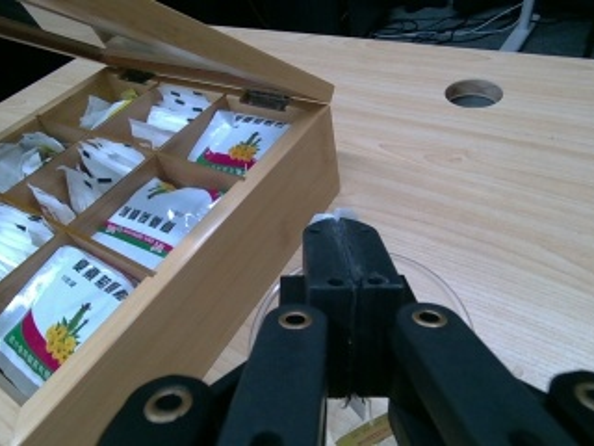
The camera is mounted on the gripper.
Question: Can you tell how far the point at <331, 177> is from the camera (millimetres)?
Answer: 289 mm

Question: Please report the distance between the lens and the point at <593, 43>. I need it in millimetres.
Answer: 1275 mm

Question: closest to cam between the point at <405, 318> and the point at <154, 99>?
Answer: the point at <405, 318>

Question: Which one's nearer, the point at <520, 184> or the point at <284, 67>?
Answer: the point at <284, 67>

Question: How far apart, point to point, are the point at <154, 99> and the point at <284, 67> (millimetres)?
Answer: 151 mm

Question: Estimate how far from the lens the point at <130, 114> is. I need it in millimetres.
Answer: 303 mm

